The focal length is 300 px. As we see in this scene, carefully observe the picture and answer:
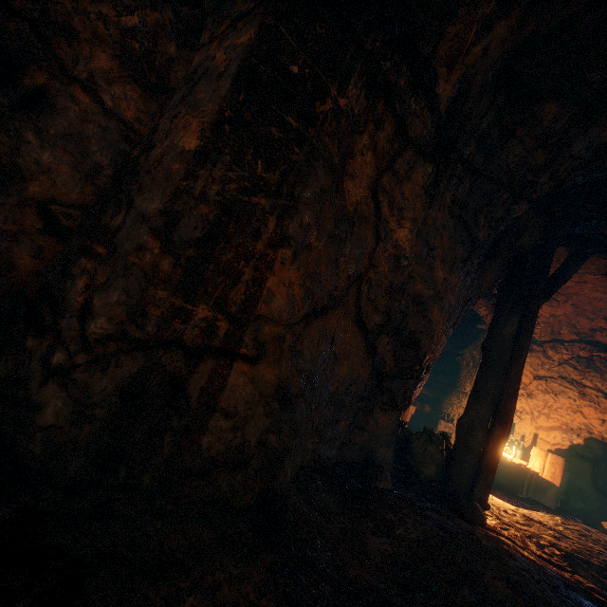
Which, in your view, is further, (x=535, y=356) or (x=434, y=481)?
(x=535, y=356)

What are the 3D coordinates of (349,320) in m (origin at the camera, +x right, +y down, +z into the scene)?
(0.46, 0.17, 3.07)

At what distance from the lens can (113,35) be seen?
2439mm

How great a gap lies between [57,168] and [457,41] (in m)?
3.51

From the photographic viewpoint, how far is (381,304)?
3277 millimetres

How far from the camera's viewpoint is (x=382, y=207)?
2875 millimetres

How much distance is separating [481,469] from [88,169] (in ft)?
18.2

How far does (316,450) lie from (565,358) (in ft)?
26.5

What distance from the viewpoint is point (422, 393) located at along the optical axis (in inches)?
389

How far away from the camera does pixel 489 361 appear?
14.1 feet

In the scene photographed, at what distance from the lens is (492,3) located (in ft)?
8.35

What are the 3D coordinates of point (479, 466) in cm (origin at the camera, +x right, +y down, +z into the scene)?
(235, 217, 405)

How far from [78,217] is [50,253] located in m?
0.36

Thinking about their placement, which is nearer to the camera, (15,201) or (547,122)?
(15,201)

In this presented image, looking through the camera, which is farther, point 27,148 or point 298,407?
point 27,148

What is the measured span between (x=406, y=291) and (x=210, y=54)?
276 cm

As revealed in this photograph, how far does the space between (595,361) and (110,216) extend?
997cm

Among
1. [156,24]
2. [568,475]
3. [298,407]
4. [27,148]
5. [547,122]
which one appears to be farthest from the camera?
[568,475]

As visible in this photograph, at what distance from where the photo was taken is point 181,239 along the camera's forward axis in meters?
1.82

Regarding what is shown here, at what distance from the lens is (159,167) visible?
1894 mm

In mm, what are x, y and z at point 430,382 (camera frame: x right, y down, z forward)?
(3973, 2485, 9523)

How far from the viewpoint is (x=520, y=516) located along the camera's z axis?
457 centimetres

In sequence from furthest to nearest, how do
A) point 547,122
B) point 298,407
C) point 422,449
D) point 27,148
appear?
1. point 422,449
2. point 547,122
3. point 27,148
4. point 298,407
